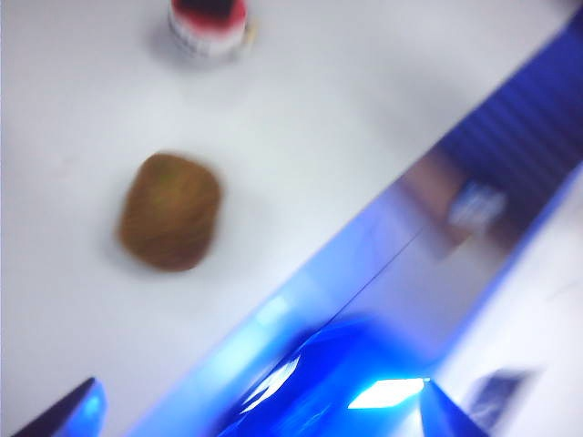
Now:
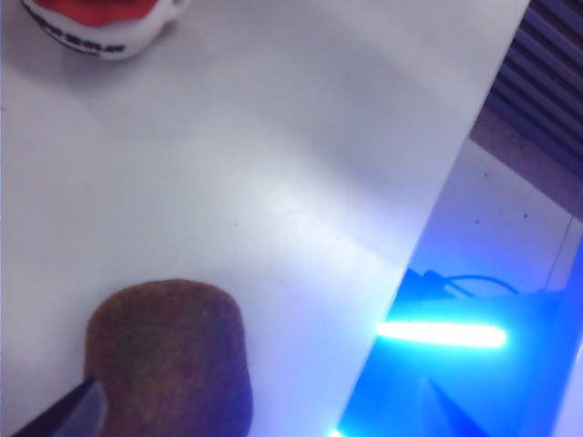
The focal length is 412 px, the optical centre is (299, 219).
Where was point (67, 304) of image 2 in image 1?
[138, 164]
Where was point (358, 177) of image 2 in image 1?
[334, 157]
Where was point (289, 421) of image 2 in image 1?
[241, 280]
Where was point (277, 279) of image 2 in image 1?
[262, 195]
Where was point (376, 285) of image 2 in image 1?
[326, 223]
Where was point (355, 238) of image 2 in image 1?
[321, 191]
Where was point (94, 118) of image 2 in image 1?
[188, 78]
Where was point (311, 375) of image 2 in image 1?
[265, 259]
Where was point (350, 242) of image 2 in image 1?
[317, 192]
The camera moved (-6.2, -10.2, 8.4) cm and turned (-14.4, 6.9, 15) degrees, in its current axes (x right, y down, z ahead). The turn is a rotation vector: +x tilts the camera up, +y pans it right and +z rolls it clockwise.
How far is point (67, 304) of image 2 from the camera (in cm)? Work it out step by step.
Match in image 1: (138, 164)
Lens distortion: small
With the camera's turn undone = (138, 164) rotated by (14.4, -6.9, -15) degrees = (42, 104)
Parallax in y = 104 − 304 = -200 px
Pixels from centre = 104 − 219 = -115 px
Depth = (focal length × move down − pixels from centre × move ahead) / parallax = (412 × (-10.2) − (-115) × 8.4) / (-200) = (-4202.4 − (-966)) / (-200) = -3236.4 / (-200) = 16.2 cm
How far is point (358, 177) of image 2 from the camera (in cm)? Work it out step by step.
Match in image 1: (334, 157)
Lens distortion: small
With the camera's turn undone = (334, 157) rotated by (14.4, -6.9, -15) degrees = (253, 45)
Parallax in y = 45 − 177 = -132 px
Pixels from centre = 45 − 219 = -174 px
Depth = (focal length × move down − pixels from centre × move ahead) / parallax = (412 × (-10.2) − (-174) × 8.4) / (-132) = (-4202.4 − (-1461.6)) / (-132) = -2740.8 / (-132) = 20.8 cm
